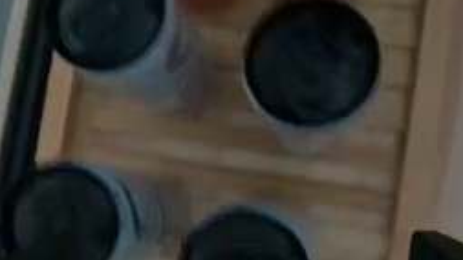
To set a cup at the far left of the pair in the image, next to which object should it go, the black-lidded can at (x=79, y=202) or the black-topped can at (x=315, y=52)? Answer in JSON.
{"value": "the black-lidded can"}
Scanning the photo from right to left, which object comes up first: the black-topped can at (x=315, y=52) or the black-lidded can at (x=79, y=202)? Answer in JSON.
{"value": "the black-topped can"}
